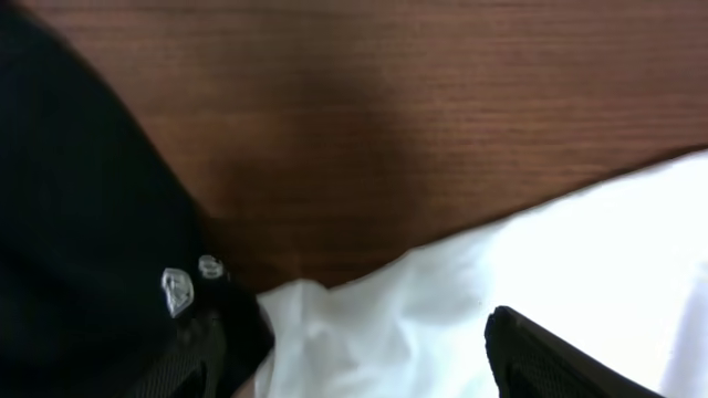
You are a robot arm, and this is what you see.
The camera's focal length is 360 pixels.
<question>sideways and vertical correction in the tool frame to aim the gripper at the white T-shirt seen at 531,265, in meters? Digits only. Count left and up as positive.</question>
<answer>-0.084, -0.031</answer>
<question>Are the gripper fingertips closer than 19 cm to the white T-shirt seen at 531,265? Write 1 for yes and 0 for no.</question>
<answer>1</answer>
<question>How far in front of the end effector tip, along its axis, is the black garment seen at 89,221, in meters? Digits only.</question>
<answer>0.057</answer>
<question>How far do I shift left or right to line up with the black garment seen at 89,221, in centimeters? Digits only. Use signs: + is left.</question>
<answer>+11.0</answer>
